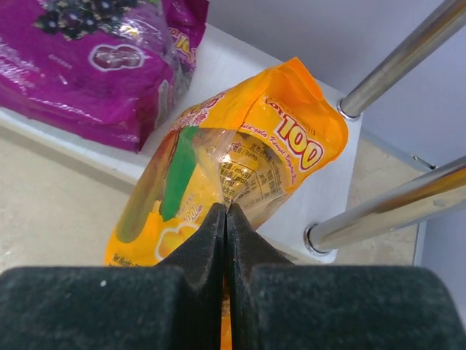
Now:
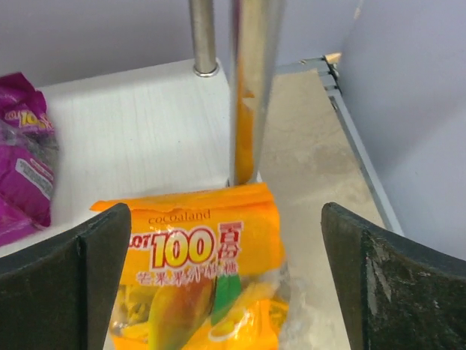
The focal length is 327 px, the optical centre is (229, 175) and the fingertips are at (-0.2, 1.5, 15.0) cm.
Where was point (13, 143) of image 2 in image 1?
[168, 61]
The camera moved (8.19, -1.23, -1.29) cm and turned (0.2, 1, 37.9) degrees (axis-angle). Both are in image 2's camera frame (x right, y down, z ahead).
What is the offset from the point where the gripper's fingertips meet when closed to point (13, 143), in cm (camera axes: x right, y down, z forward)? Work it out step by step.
In image 1: (168, 61)
Lens distortion: small
With the camera's turn undone = (168, 61) rotated by (-0.2, -1, -37.9) degrees = (105, 125)
Parallax in x = 105 - 13 = 92 px
Pixels from centre = 105 - 229 = -124 px
Depth = (focal length * move right - pixels from centre * move ahead) / parallax = (327 * 8.19 - (-124) * (-1.29)) / 92 = (2678.13 - 159.96) / 92 = 2518.17 / 92 = 27.4 cm
Right of the camera: about -18.4 cm
Down from the camera: about -2.7 cm
Offset = (right, down, depth) - fingertips = (-18.4, -2.7, 27.4) - (-0.2, 1.5, 15.0) = (-18.2, -4.2, 12.4) cm
Between the fingers? no
